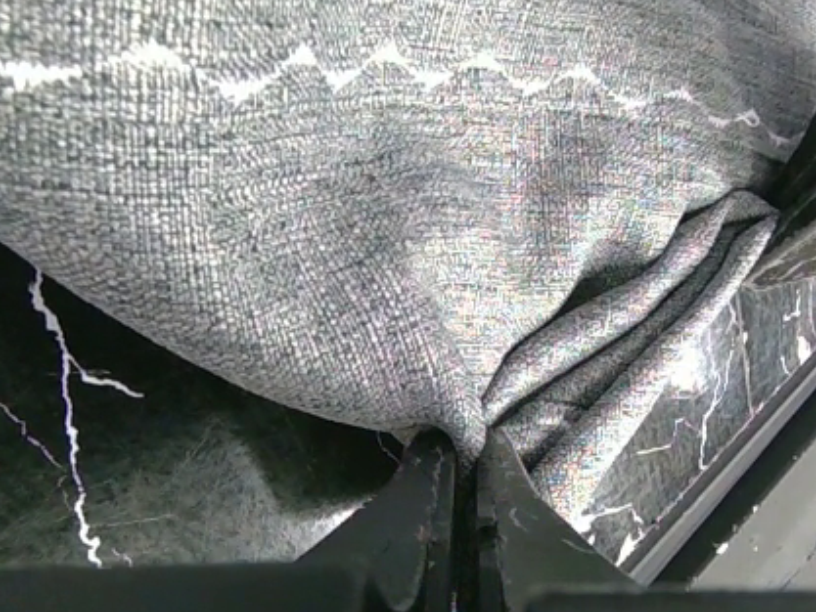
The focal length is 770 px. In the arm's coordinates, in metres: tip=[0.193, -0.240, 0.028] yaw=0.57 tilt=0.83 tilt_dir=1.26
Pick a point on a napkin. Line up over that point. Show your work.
Napkin: at (443, 259)
Going straight down, the gripper lands at: (416, 409)
Error right in the image ~ -0.008 m, ignoring height (the point only appears right of the landing spot because of the viewpoint)
Error up in the image ~ 0.039 m
Image right, in the arm's axes = (cos(yaw), sin(yaw)) = (cos(0.57), sin(0.57)) = (0.842, 0.540)
Image up, in the arm's axes = (-sin(yaw), cos(yaw)) = (-0.540, 0.842)
Move = error right * image right + error up * image up = -0.008 * (0.842, 0.540) + 0.039 * (-0.540, 0.842) = (-0.028, 0.029) m
New position = tip + move = (0.193, -0.240) + (-0.028, 0.029) = (0.165, -0.211) m
Distance to move = sqrt((-0.028)**2 + 0.029**2) = 0.040 m
Lined up already (within 0.02 m)? 0.040 >= 0.02, so no
